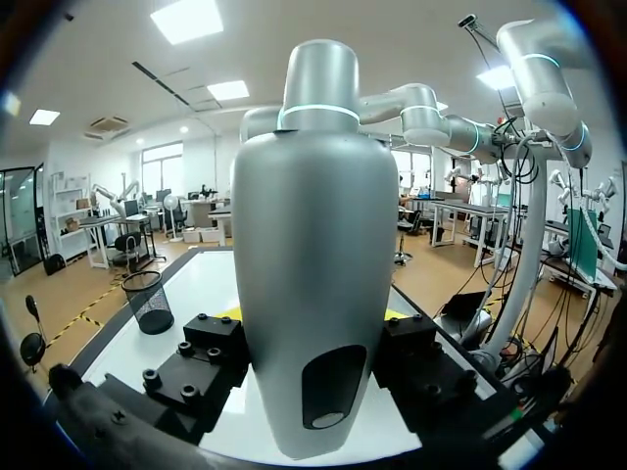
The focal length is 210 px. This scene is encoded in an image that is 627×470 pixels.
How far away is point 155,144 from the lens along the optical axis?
13.976ft

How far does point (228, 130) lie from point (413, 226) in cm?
479.3

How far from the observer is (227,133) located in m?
4.686

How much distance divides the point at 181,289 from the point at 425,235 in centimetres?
427.9

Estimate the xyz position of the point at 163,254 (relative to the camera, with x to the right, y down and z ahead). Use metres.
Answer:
(-2.537, 0.433, 2.835)

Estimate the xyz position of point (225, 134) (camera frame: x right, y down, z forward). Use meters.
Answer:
(-2.268, -2.462, 4.685)

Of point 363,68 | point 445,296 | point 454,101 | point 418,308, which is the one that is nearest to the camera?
point 418,308

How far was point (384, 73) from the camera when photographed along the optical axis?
86.79 inches

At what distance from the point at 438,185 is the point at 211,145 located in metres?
6.117

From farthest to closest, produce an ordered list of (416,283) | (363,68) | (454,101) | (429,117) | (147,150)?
(147,150)
(454,101)
(363,68)
(416,283)
(429,117)

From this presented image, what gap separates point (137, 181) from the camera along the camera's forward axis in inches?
106.41

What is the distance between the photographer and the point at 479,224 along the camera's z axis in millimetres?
2700

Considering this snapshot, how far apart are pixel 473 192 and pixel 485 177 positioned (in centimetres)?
271.5

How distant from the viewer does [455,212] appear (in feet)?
10.084

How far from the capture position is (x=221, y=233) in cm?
180.6

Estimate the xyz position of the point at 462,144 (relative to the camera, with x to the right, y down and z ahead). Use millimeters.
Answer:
(479, -269, 492)

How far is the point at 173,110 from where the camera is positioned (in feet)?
9.108

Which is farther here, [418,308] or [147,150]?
[147,150]

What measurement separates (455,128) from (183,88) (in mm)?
3425

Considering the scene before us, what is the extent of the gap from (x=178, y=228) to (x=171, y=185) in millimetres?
1714

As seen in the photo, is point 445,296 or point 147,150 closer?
point 445,296

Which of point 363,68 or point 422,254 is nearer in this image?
point 363,68

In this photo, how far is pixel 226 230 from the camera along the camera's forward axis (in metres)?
3.952
